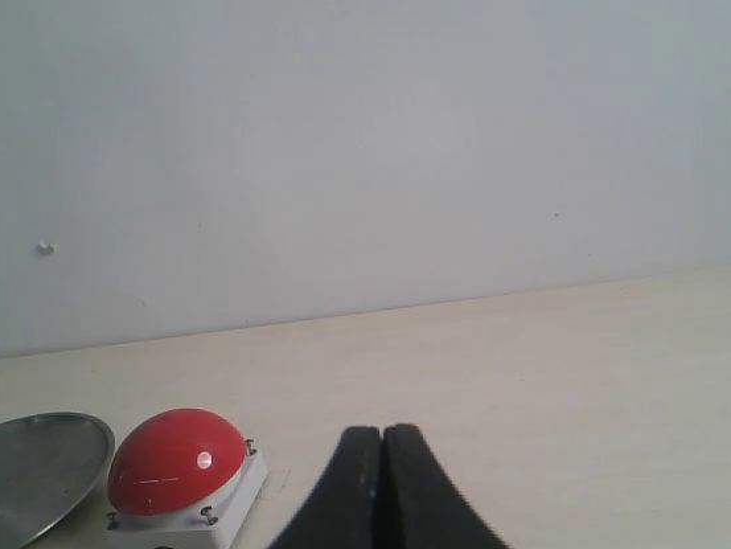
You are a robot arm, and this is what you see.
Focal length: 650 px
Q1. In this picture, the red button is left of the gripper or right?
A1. Left.

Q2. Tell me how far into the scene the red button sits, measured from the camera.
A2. 41.4 cm.

